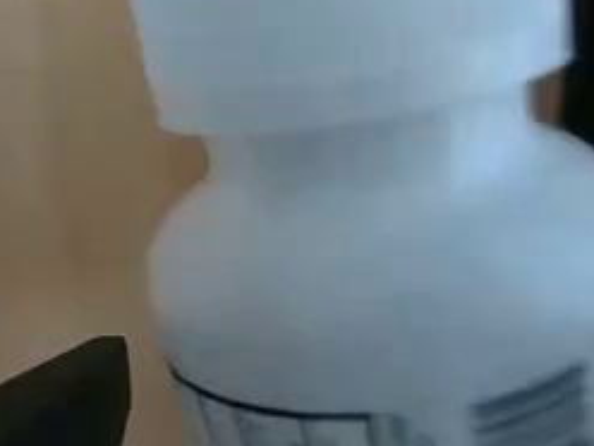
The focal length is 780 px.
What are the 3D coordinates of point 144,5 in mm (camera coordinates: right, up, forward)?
(-18, 25, 91)

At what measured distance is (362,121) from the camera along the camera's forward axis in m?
0.084

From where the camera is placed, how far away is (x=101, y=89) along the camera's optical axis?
5.19 inches

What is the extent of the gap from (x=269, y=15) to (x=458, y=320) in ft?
0.127

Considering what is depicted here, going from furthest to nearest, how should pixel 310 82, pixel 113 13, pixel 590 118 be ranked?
pixel 590 118 → pixel 113 13 → pixel 310 82

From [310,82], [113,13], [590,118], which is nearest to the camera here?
[310,82]

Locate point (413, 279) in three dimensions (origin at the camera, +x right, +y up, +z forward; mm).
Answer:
(13, -6, 86)

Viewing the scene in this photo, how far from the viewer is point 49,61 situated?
129mm

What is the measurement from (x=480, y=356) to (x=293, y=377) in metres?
0.021

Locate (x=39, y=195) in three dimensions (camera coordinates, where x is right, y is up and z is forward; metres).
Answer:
(-0.044, 0.005, 0.135)

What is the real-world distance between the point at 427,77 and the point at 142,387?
93 millimetres

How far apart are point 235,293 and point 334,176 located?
0.060ft

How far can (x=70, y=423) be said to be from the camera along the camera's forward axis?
0.286ft

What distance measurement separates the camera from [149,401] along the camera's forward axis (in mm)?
152

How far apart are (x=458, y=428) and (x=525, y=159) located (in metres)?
0.032

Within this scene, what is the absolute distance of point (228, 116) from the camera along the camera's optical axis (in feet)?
0.289

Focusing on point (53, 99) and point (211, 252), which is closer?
point (211, 252)

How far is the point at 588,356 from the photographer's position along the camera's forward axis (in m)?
0.092

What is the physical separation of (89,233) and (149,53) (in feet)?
0.173

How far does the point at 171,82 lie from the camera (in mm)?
92

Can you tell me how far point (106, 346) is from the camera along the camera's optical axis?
0.336 ft

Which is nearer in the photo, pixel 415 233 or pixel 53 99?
pixel 415 233

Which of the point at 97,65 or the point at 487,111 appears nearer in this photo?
the point at 487,111
